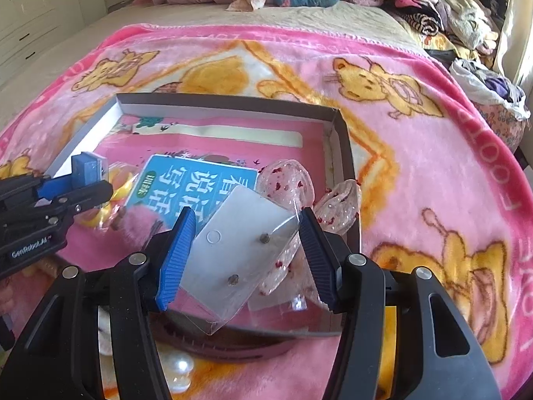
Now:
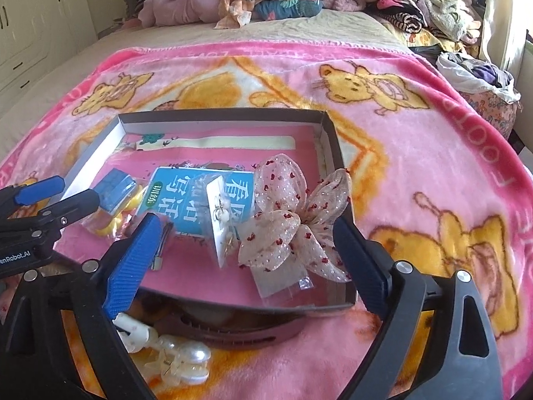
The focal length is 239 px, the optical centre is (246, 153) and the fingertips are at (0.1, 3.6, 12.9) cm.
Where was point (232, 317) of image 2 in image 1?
[218, 331]
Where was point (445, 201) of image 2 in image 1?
[452, 220]
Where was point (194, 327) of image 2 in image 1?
[178, 338]
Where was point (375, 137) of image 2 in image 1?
[387, 142]
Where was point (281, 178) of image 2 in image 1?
[287, 188]
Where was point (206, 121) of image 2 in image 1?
[209, 108]
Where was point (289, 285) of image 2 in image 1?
[280, 302]
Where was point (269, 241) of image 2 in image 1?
[268, 261]
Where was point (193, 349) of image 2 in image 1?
[176, 359]
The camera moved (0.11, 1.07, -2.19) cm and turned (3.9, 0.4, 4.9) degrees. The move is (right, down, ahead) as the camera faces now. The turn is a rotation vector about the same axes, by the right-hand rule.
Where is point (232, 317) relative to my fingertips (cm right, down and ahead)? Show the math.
Match in image 1: (218, 331)
Lens distortion: too large to triangulate
Depth ≈ 13.1 cm
Right of the camera ≈ -0.9 cm
Down from the camera ≈ 10.8 cm
From the fingertips = (right, down, depth) − fingertips = (-0.9, 10.8, 13.1) − (0.1, 3.6, 12.9) = (-1.0, 7.2, 0.2) cm
If I closed now, would that point be between the fingertips? no
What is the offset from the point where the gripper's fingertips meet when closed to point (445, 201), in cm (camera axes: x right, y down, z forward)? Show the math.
Match in image 1: (452, 220)
Lens distortion: too large to triangulate
Depth ≈ 19.3 cm
Right of the camera ≈ 22.1 cm
Down from the camera ≈ 5.3 cm
From the fingertips = (right, down, depth) − fingertips = (22.1, 5.3, 19.3) − (0.1, 3.6, 12.9) = (22.0, 1.7, 6.4) cm
If I closed now, would that point be between the fingertips? no
